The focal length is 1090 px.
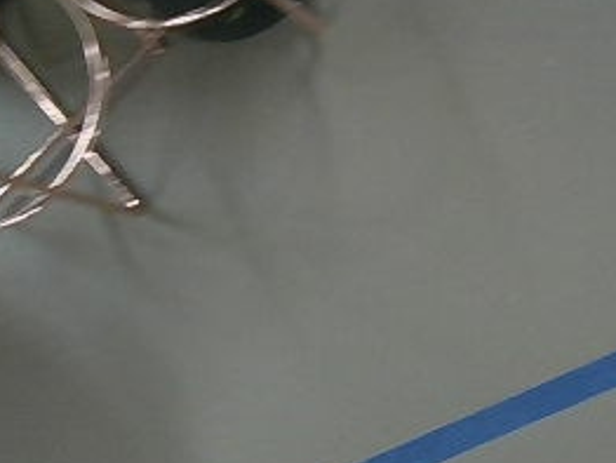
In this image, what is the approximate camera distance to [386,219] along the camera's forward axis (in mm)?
351

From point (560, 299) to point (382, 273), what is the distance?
57 millimetres

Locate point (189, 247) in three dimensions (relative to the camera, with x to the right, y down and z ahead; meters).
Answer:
(-0.040, 0.005, 0.371)

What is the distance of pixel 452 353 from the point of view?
34.0 centimetres

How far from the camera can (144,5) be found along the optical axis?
331 millimetres

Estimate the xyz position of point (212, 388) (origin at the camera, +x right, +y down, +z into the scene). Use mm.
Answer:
(-31, 52, 363)

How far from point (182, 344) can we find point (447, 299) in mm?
91

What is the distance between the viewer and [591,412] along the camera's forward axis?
32.6 cm

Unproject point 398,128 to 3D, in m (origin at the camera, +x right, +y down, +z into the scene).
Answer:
(0.029, -0.034, 0.353)

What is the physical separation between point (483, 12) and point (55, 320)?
0.179 meters

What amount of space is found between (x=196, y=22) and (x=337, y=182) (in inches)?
2.68

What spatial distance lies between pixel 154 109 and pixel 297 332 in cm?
9.3

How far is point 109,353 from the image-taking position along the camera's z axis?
1.233ft

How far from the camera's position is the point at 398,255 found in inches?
13.72

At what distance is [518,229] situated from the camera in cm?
33.8

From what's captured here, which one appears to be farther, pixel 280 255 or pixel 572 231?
pixel 280 255

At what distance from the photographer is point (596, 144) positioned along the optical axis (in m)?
0.333

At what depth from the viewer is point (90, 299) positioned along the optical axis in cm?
38.0

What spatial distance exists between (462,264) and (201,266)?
0.088 meters

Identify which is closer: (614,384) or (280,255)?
(614,384)
